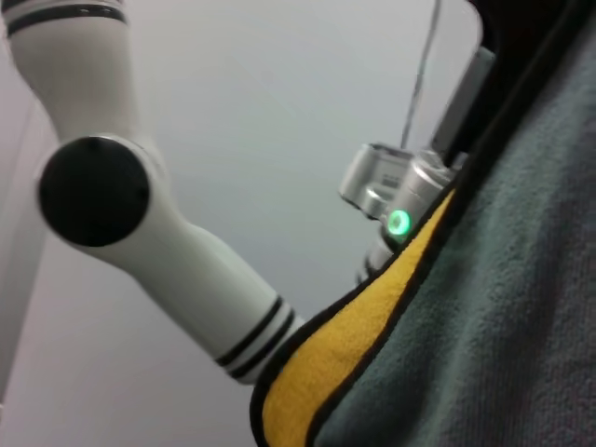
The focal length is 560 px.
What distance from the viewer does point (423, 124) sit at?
65.5 cm

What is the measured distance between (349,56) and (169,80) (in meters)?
0.216

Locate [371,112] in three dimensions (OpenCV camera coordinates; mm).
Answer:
(78, -132, 659)

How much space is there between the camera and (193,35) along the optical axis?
0.679 m

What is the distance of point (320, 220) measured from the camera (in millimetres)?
648

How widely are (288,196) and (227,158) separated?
0.084 metres

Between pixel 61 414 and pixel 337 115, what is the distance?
0.462 meters

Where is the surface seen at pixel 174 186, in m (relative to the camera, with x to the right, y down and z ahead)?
(-0.152, -0.045, 0.660)

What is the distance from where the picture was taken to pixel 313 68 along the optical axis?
668 mm

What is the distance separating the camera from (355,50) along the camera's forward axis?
2.188 feet

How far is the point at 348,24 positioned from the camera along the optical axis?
670 millimetres

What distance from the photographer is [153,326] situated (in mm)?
644

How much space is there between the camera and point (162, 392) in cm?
63.6

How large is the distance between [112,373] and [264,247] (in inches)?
8.74

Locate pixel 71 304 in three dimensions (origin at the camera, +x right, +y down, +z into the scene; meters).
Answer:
(-0.267, 0.090, 0.651)

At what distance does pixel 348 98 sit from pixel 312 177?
0.103 m

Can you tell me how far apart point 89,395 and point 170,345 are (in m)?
0.105

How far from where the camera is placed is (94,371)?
0.642 m
